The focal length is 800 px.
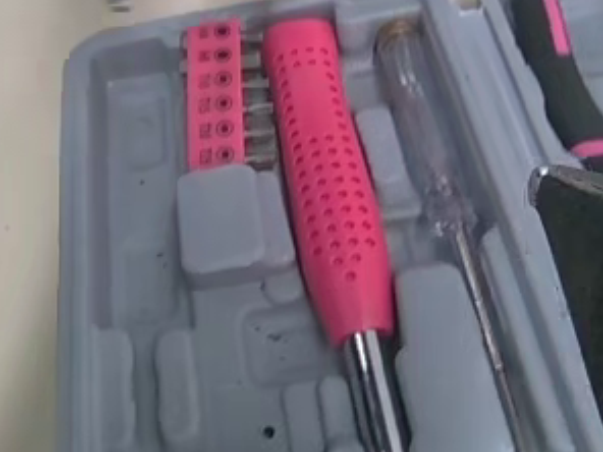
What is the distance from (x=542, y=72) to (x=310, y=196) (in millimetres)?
76

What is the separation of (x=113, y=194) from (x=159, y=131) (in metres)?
0.03

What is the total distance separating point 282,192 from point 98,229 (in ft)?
0.17

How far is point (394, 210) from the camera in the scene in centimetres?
21.4

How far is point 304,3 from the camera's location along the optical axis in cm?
24.1

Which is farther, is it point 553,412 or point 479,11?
point 479,11

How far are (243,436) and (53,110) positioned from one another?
0.12 m

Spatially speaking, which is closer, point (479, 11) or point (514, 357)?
point (514, 357)

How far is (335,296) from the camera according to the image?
0.646ft

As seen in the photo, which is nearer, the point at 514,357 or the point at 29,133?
the point at 514,357

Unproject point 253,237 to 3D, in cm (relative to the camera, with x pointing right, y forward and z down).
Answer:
(-1.3, 20.4, 0.3)

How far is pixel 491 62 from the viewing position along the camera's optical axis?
0.744 ft

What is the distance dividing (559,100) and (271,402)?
0.362 feet

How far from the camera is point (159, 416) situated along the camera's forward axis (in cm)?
19.1

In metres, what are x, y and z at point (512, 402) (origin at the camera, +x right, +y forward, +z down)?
(0.045, 0.185, 0.037)

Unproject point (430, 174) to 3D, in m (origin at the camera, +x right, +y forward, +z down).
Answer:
(0.033, 0.216, -0.014)

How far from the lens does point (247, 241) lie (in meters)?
0.20

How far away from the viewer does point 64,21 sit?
272mm

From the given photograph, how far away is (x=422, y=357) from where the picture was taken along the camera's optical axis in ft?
0.62

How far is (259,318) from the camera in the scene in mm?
204
